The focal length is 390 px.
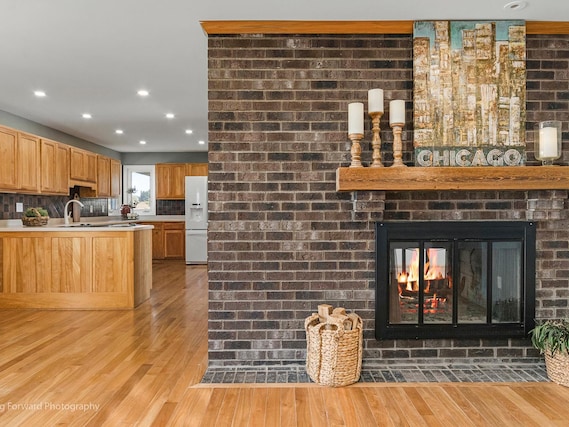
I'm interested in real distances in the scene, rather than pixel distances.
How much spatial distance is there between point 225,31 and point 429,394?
2.60 meters

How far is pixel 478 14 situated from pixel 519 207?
4.25 feet

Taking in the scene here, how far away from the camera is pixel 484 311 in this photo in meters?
2.64

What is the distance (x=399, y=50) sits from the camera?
2.64 metres

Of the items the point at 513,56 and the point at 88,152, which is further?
the point at 88,152

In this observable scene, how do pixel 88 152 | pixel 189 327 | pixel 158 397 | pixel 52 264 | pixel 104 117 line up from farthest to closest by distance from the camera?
pixel 88 152
pixel 104 117
pixel 52 264
pixel 189 327
pixel 158 397

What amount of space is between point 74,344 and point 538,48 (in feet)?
13.2

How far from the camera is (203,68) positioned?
355 cm

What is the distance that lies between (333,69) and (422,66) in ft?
1.92

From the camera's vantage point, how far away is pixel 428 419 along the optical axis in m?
1.96

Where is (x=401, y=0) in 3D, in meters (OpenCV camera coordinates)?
(0.70, -1.27, 2.31)

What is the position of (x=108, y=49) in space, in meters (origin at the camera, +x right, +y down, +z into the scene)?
(-1.40, -1.31, 3.11)

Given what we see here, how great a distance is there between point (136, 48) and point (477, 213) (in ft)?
9.34

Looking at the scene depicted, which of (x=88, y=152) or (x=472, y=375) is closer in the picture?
(x=472, y=375)

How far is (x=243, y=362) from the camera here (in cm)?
263

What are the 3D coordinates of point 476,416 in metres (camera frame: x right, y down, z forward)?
(0.99, 1.04, 1.99)

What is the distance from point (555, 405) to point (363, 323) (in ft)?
3.67

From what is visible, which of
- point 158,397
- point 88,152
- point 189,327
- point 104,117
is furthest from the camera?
point 88,152

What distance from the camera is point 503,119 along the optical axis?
259 centimetres

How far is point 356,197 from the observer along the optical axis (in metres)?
2.53

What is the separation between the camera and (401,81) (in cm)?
264

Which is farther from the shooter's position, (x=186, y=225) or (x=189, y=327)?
(x=186, y=225)

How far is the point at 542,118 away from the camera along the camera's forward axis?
2.63 meters
